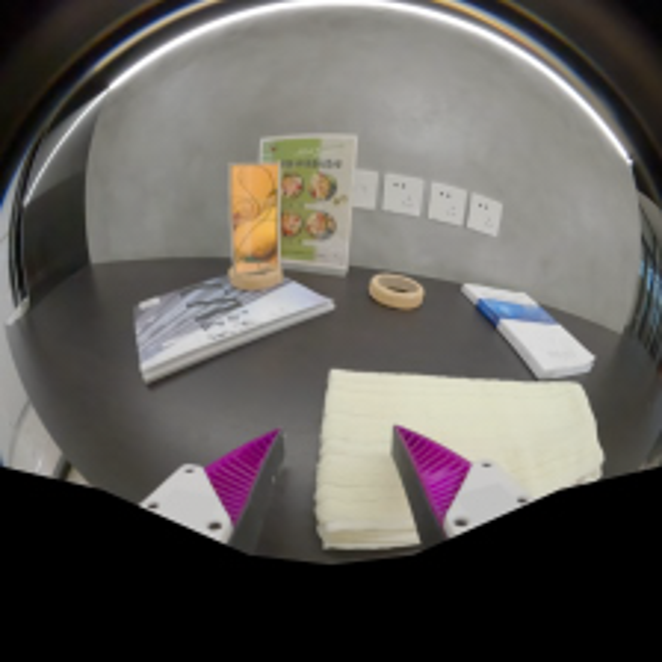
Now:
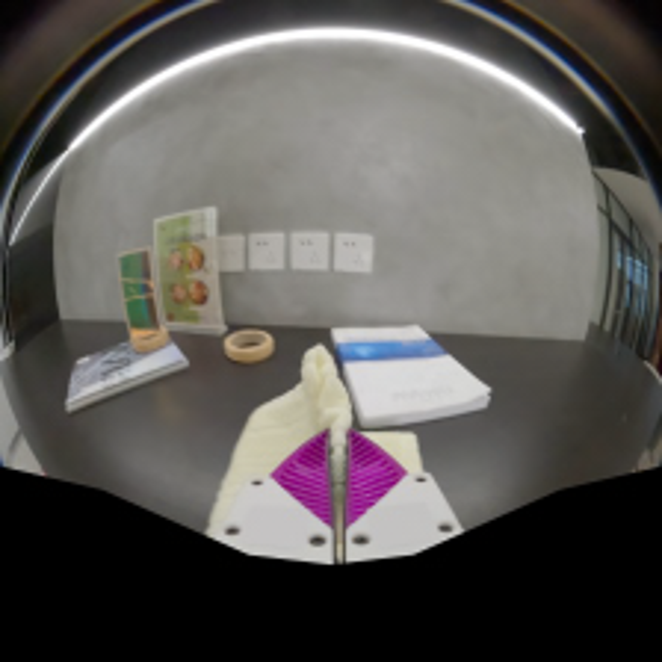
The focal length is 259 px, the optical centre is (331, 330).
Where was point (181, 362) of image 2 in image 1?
[325, 304]
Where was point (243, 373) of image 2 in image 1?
[407, 321]
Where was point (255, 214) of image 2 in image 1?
[393, 154]
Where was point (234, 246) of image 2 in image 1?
[367, 182]
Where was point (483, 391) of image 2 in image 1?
[589, 358]
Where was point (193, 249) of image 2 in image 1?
[320, 177]
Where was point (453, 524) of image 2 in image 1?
on the gripper
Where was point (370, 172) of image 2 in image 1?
[502, 147]
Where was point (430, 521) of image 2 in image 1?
on the gripper
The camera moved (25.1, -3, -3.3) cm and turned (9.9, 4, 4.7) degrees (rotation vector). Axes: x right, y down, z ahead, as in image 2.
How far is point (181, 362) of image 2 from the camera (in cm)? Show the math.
Match in image 1: (325, 304)
Lens distortion: too large to triangulate
Depth by eye ~ 43.9 cm
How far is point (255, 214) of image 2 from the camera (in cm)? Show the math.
Match in image 1: (393, 154)
Lens distortion: too large to triangulate
Depth by eye ~ 55.0 cm
